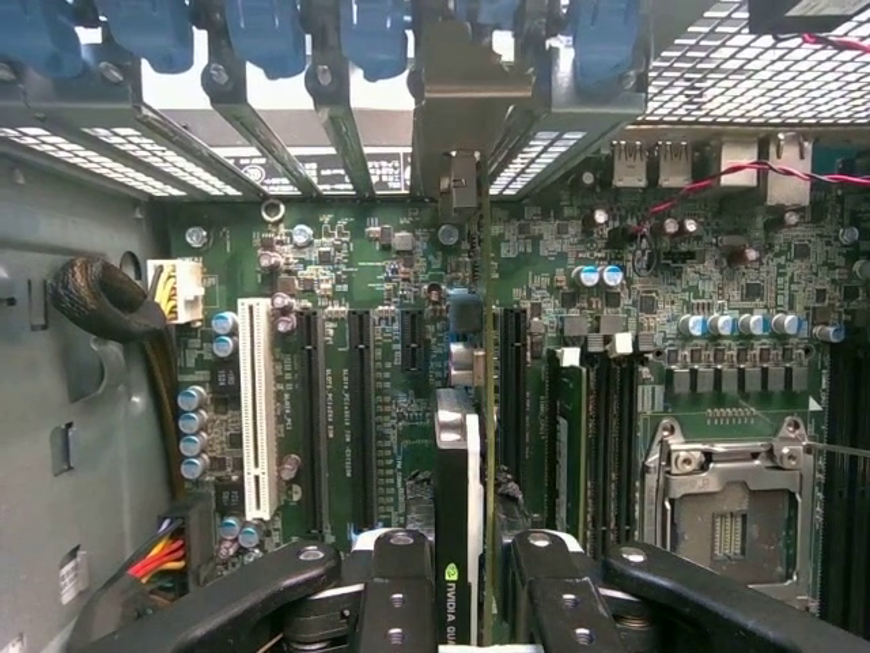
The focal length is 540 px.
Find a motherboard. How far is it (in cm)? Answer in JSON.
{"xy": [662, 343], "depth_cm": 22.4}
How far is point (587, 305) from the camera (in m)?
0.221
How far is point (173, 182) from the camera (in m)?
0.176
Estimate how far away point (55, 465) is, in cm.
15.2
